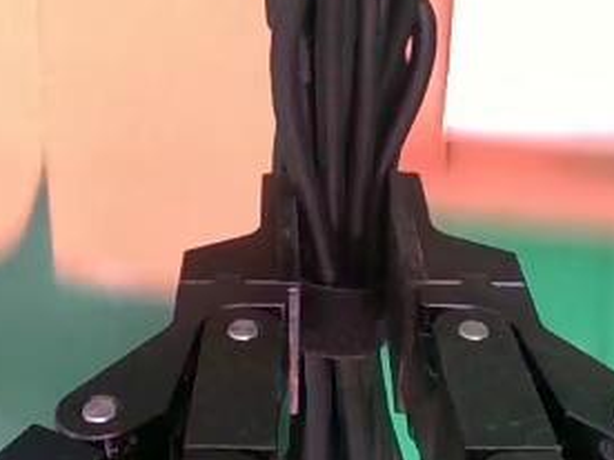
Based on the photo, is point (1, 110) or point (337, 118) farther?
point (1, 110)

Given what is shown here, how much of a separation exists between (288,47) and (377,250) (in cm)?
3.7

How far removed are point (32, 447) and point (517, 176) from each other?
0.239m

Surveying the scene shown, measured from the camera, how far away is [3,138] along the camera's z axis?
18.32 inches

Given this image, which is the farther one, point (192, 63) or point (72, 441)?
point (192, 63)

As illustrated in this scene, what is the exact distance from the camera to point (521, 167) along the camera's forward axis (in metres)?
0.318

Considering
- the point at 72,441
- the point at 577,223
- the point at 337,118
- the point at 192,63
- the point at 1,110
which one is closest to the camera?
the point at 72,441

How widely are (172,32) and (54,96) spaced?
8.5cm

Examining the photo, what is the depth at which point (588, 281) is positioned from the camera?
0.317 meters

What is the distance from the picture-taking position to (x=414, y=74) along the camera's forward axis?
158 mm

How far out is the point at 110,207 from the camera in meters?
0.417

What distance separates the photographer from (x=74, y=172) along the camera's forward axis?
0.431 m

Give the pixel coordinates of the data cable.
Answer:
[350,45]

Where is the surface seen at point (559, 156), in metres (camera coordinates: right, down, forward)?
(0.081, -0.024, 0.312)

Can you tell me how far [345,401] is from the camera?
159mm

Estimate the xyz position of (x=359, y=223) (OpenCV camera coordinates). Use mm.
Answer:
(8, -1, 158)

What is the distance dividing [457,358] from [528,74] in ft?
0.709

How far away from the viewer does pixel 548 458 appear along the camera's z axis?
98mm
